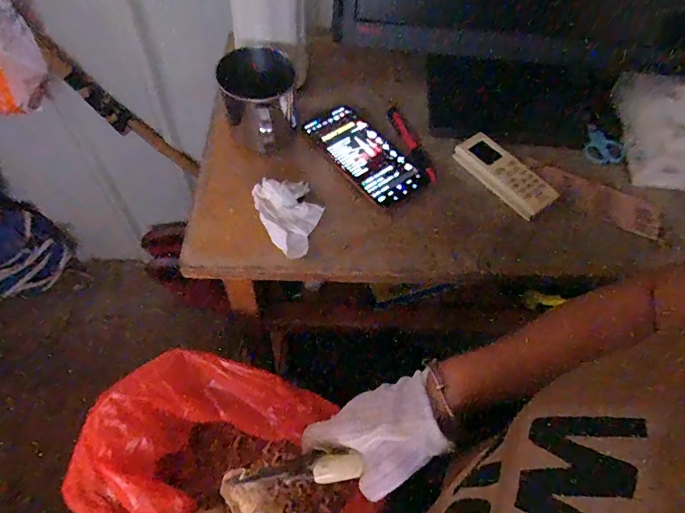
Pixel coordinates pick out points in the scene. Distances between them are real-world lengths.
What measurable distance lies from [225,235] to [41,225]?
2.679 ft

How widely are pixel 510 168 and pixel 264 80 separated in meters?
0.295

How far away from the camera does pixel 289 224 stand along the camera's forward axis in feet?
1.511

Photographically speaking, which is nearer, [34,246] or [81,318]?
[34,246]

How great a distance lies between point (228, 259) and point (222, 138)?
0.509ft

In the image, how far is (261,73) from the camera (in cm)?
48.5

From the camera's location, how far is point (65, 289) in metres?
1.141

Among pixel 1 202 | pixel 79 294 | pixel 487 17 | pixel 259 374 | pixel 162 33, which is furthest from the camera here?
pixel 79 294

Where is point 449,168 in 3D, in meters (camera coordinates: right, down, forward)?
(0.125, -0.103, 0.517)

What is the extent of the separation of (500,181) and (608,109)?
0.571 ft

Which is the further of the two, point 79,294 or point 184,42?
point 79,294

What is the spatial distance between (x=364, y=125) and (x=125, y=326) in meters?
1.018

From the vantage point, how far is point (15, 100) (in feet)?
2.218

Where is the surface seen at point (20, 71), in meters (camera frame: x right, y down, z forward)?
(-0.486, -0.279, 0.667)

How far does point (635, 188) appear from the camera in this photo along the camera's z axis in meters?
0.519

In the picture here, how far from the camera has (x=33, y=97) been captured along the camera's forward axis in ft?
2.318

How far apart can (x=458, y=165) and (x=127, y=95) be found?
61.6 centimetres

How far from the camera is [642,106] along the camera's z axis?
524 millimetres

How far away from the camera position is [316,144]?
523 mm

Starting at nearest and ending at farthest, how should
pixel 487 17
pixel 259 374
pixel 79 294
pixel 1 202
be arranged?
1. pixel 487 17
2. pixel 259 374
3. pixel 1 202
4. pixel 79 294

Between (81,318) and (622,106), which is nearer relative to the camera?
(622,106)

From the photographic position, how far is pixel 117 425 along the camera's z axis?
1.396 feet

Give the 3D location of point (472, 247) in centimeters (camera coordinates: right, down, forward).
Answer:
(13.9, -0.9, 47.2)
